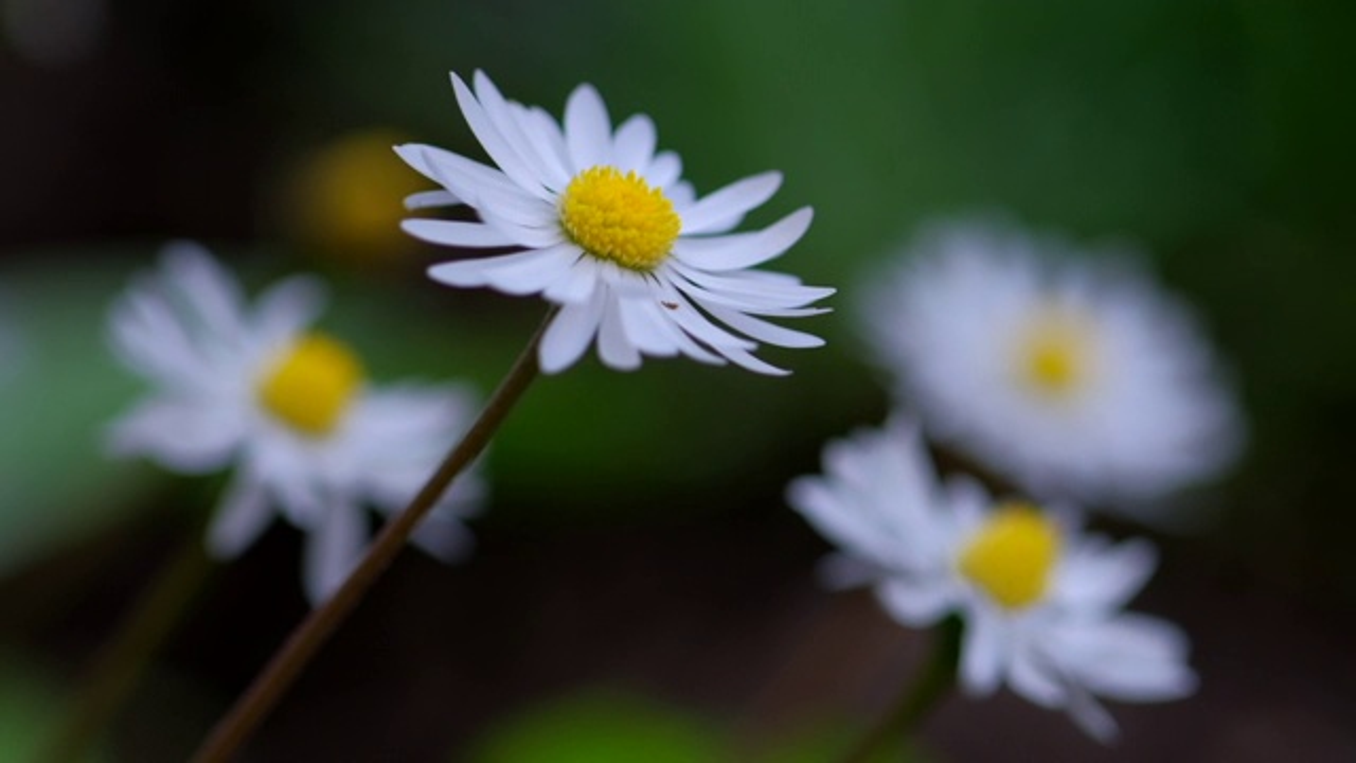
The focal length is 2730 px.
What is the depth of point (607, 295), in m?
0.138
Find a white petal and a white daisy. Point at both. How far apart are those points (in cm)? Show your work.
White petal: at (744, 244), depth ~ 14.7 cm
White daisy: at (609, 234), depth ~ 14.2 cm
Difference in the image plane ~ 0.7 cm
Depth difference = 14.7 - 14.2 = 0.5 cm
Straight-line distance = sqrt(difference in the image plane**2 + depth difference**2) = sqrt(0.7**2 + 0.5**2) = 0.9 cm
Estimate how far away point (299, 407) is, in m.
0.189
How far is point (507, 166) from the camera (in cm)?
14.3
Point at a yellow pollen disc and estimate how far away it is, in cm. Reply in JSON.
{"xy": [619, 217], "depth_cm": 14.3}
